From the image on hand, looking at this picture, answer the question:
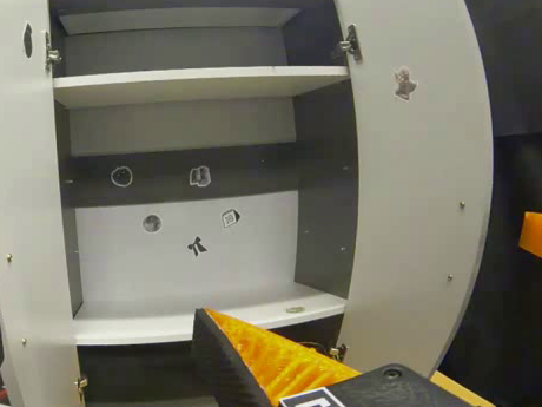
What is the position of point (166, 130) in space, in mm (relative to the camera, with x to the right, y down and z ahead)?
(-208, -168, 727)

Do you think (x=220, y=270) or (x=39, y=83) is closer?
(x=39, y=83)

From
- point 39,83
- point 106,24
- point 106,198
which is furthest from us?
point 106,198

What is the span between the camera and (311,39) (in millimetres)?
646

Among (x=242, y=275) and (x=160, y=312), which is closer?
(x=160, y=312)

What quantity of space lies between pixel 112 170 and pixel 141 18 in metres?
0.345

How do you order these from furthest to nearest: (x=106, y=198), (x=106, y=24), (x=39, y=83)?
(x=106, y=198) > (x=106, y=24) > (x=39, y=83)

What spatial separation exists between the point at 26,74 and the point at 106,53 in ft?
1.275

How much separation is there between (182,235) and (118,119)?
305 millimetres

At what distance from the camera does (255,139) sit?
0.803 m

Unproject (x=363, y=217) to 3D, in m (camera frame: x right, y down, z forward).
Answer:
(0.149, 0.028, 0.591)

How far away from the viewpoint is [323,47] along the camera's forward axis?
0.615m

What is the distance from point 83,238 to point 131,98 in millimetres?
348

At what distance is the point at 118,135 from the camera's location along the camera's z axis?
688 millimetres

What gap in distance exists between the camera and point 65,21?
0.498 metres

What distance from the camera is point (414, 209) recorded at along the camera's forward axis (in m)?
0.474

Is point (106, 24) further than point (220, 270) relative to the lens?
No

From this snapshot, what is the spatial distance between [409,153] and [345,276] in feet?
0.973

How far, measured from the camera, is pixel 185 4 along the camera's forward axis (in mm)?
524

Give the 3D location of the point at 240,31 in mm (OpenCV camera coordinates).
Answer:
(-38, -413, 742)

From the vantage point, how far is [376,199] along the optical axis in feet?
1.825

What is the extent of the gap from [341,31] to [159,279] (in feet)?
2.128

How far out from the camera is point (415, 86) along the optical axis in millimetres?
432
